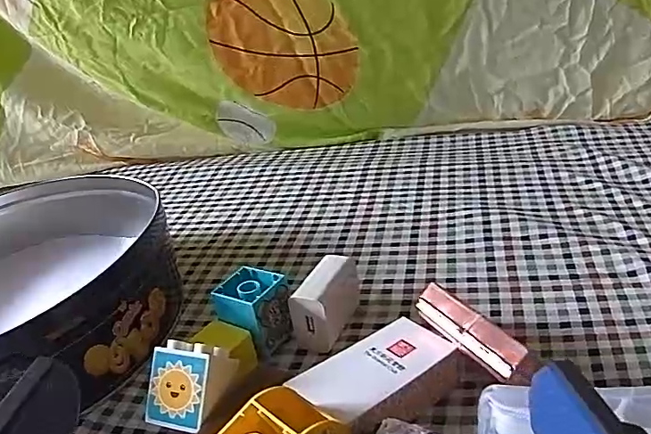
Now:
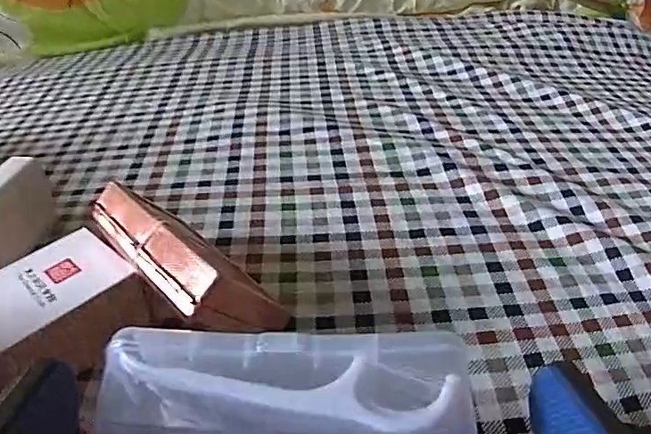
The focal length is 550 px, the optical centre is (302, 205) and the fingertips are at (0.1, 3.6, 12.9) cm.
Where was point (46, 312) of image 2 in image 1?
[400, 377]
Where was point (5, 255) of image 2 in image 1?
[333, 331]
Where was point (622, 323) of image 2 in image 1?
out of view
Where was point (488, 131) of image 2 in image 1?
out of view
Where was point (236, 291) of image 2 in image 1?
[538, 362]
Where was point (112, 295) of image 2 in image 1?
[442, 365]
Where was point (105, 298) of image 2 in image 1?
[438, 367]
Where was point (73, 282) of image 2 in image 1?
[413, 356]
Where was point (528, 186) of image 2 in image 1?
out of view
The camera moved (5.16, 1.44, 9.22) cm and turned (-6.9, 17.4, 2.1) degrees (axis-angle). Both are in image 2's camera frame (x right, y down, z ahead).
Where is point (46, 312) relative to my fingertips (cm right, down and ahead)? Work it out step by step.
In image 1: (400, 377)
Lens distortion: too large to triangulate
Depth by eye ~ 15.9 cm
Right of the camera ~ -8.1 cm
Down from the camera ~ 3.4 cm
Offset = (right, down, depth) - fingertips = (-8.1, 3.4, 15.9) - (0.1, 3.6, 12.9) = (-8.2, -0.2, 3.0) cm
Is that point where the fingertips would close? no
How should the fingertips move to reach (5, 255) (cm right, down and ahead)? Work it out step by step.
In image 1: (333, 331)
Lens distortion: too large to triangulate
Depth by eye ~ 20.6 cm
Right of the camera ~ -12.5 cm
Down from the camera ~ 2.1 cm
Offset = (right, down, depth) - fingertips = (-12.5, 2.1, 20.6) - (0.1, 3.6, 12.9) = (-12.6, -1.5, 7.7) cm
Is that point where the fingertips would close? no
